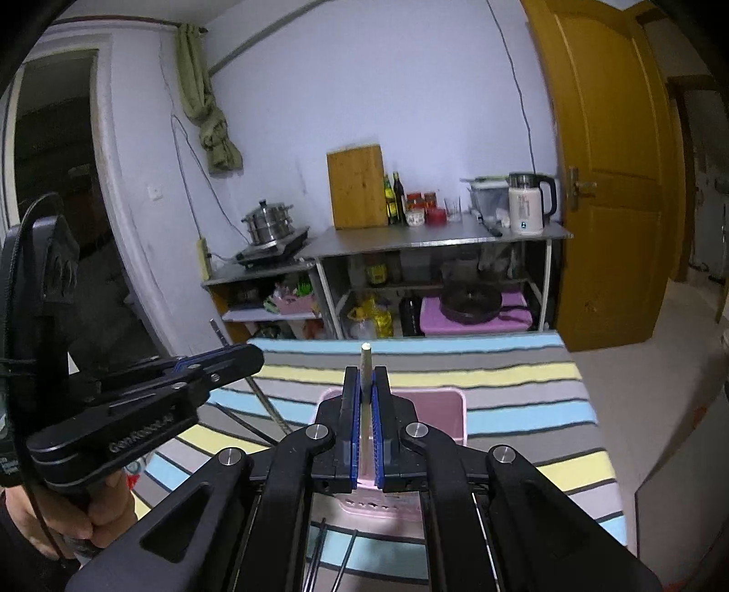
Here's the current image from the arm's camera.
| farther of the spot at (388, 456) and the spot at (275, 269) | the spot at (275, 269) |
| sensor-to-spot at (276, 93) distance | 124 cm |
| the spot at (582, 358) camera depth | 116 cm |
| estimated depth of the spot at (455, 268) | 139 cm |
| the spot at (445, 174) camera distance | 129 cm |
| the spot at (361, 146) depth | 129 cm |
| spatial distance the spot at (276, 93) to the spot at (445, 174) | 109 cm |
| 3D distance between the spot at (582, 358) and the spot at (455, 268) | 89 cm |
